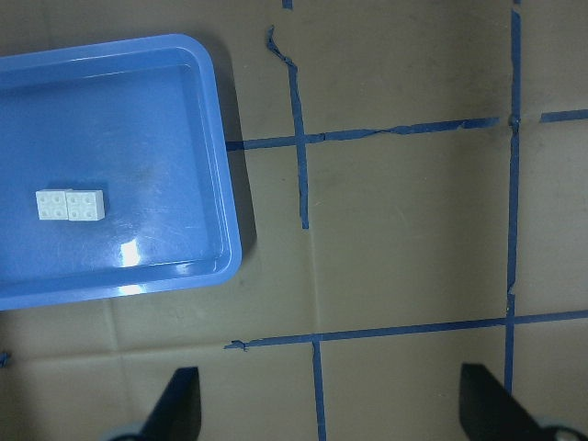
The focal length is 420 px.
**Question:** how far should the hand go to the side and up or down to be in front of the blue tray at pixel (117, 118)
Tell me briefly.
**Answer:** Move 0.209 meters to the left and 0.140 meters up.

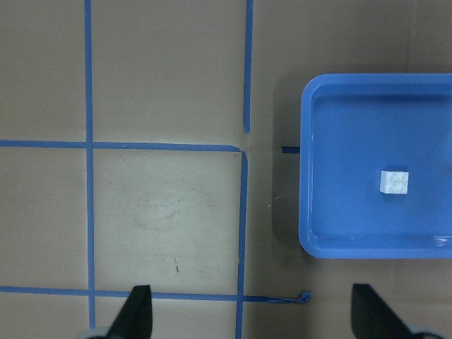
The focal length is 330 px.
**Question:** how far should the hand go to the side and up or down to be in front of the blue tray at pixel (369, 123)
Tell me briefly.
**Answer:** Move 0.200 meters to the right and 0.092 meters up.

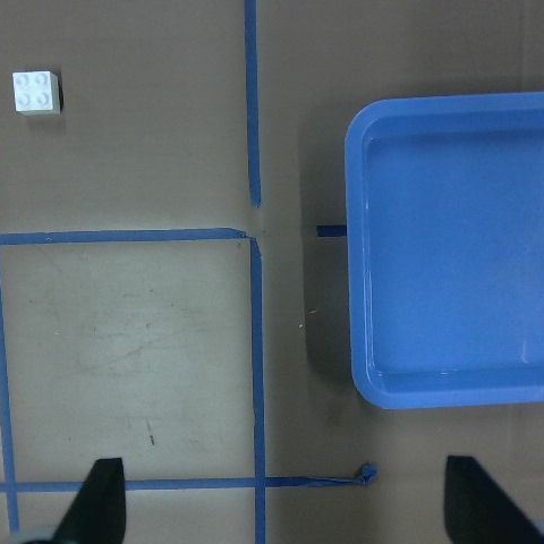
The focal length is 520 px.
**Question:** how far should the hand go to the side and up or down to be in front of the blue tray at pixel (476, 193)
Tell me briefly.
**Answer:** Move 0.193 meters to the right and 0.097 meters up.

